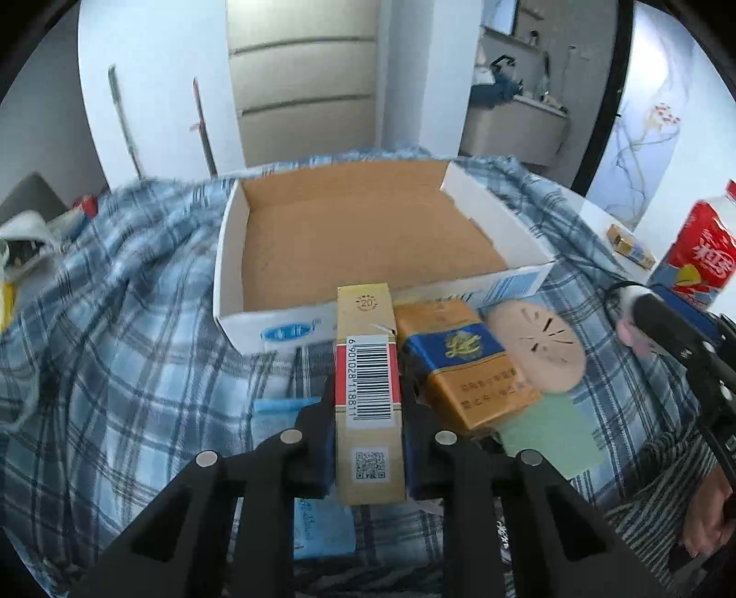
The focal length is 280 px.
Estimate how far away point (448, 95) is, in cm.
96.1
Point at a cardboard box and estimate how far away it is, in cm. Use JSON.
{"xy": [369, 472], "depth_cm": 8.0}
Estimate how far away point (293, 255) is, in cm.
22.8
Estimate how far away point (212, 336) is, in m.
0.169
